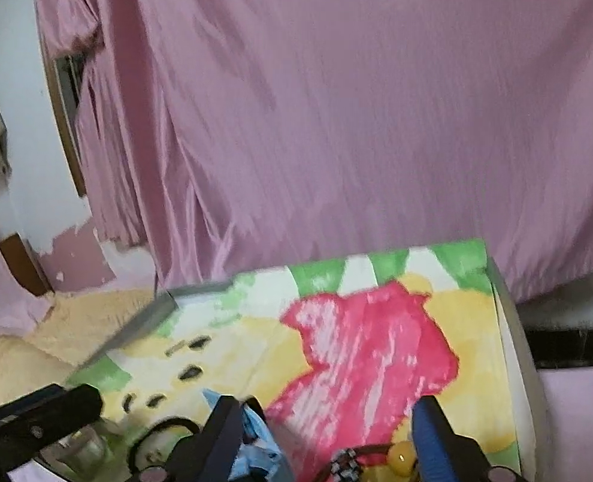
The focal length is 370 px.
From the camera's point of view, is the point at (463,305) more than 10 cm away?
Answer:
Yes.
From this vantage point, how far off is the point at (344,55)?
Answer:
Around 82.8 cm.
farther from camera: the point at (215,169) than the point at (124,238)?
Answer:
No.
